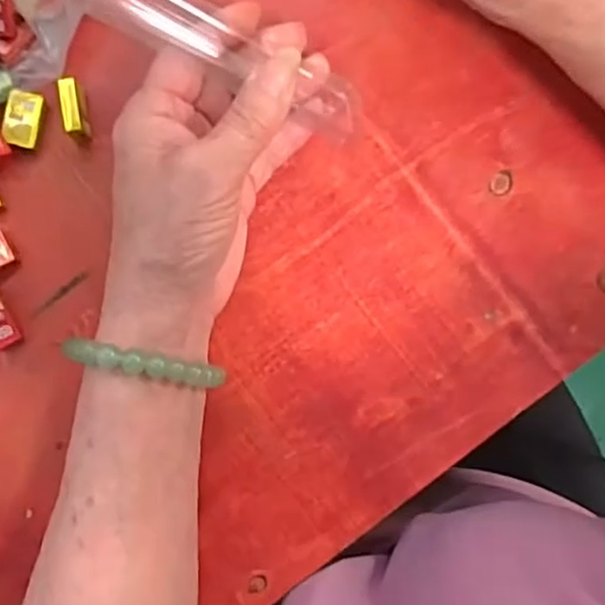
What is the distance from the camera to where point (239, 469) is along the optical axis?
0.33 meters

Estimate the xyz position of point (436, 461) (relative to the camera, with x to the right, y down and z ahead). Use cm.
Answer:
(6.4, 7.8, 33.1)

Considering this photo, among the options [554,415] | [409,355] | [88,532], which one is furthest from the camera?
[554,415]

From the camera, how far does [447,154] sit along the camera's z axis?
33.9 cm

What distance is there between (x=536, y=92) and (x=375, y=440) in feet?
0.61

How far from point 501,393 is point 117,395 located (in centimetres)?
18.4

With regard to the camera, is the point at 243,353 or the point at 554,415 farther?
the point at 554,415

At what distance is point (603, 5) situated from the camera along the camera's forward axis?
283 millimetres

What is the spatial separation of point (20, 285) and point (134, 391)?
98 mm

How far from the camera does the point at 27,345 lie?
32.4cm

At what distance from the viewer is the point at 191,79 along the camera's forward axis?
0.957ft

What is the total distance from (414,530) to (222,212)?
7.96 inches

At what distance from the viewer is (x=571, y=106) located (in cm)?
34.2

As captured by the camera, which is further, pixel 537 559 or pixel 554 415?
pixel 554 415

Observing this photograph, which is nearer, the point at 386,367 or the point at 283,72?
the point at 283,72

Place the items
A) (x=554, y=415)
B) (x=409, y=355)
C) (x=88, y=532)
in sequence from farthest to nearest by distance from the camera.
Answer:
(x=554, y=415) > (x=409, y=355) > (x=88, y=532)

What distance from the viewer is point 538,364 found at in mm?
337

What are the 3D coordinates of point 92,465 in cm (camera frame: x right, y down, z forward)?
(-8.5, 6.5, 26.5)

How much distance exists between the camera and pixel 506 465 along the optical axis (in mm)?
493

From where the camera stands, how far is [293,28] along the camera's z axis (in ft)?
1.03

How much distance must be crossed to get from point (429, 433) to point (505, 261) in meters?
0.09

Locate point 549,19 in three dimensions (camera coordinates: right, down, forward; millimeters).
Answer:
(100, -115, 289)

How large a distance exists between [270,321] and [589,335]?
0.15 metres
